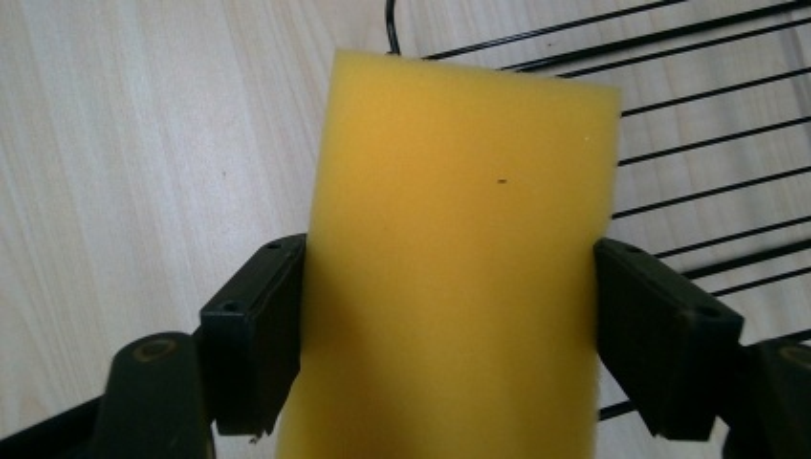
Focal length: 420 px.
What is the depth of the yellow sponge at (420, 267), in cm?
8.3
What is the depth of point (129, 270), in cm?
17.5
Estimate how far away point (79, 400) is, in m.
0.173
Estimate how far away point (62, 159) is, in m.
0.176
